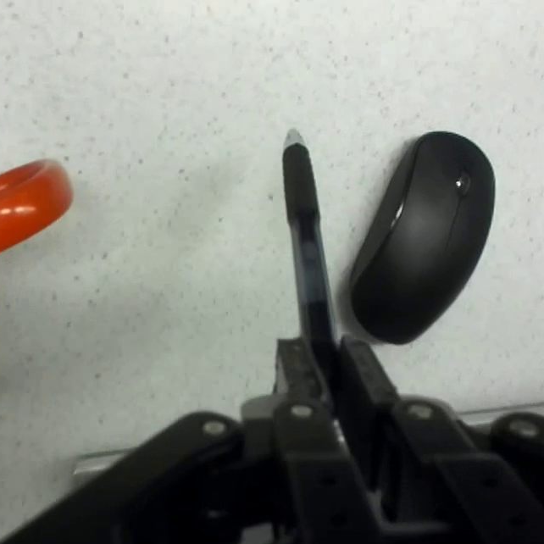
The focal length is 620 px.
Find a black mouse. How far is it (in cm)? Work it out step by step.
Pixel: (418, 257)
Endpoints: (382, 339), (469, 140)
Size in the image = √((469 - 382)² + (339 - 140)²) = 217 px
True size ≈ 11.2 cm
Depth = focal length × true size / size in the image = 620 × 11.2 / 217 = 32.0 cm
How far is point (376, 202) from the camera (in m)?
0.332
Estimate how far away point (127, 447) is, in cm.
32.7
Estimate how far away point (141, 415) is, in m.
0.325
